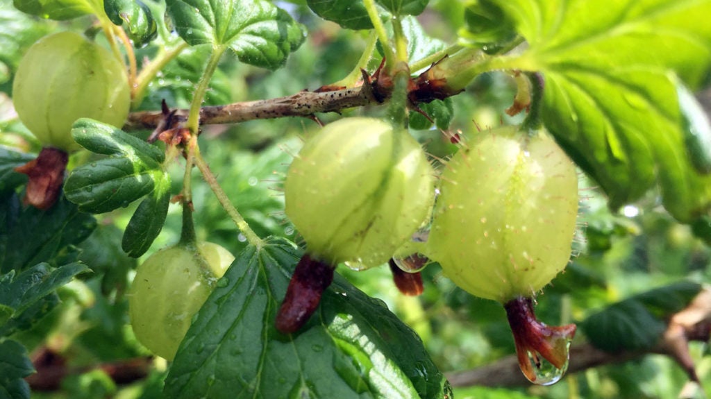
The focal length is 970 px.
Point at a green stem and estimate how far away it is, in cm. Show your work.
Pixel: (226, 201)
Endpoints: (193, 153), (258, 247)
Size in pixels = √((258 - 193)² + (247 - 153)²) = 114 px
True size ≈ 1.4 cm
Distance from the camera = focal length × true size / size in pixels = 970 × 1.4 / 114 = 11.9 cm
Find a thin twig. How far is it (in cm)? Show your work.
Pixel: (264, 108)
Endpoints: (123, 127), (373, 97)
Size in pixels = √((373 - 123)² + (127 - 97)²) = 252 px
True size ≈ 3.3 cm
Distance from the camera = focal length × true size / size in pixels = 970 × 3.3 / 252 = 12.7 cm
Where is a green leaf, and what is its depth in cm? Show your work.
Pixel: (305, 355)
Endpoints: (190, 329), (430, 359)
Size in pixels = √((430 - 190)² + (359 - 329)²) = 242 px
True size ≈ 2.6 cm
Distance from the camera = focal length × true size / size in pixels = 970 × 2.6 / 242 = 10.4 cm
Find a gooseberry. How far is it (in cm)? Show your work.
Pixel: (509, 235)
Endpoints: (493, 130), (535, 381)
Size in pixels = √((535 - 493)² + (381 - 130)²) = 254 px
True size ≈ 2.7 cm
Distance from the camera = focal length × true size / size in pixels = 970 × 2.7 / 254 = 10.3 cm
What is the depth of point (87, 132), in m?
0.11
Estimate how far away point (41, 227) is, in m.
0.14
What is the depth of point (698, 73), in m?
0.09
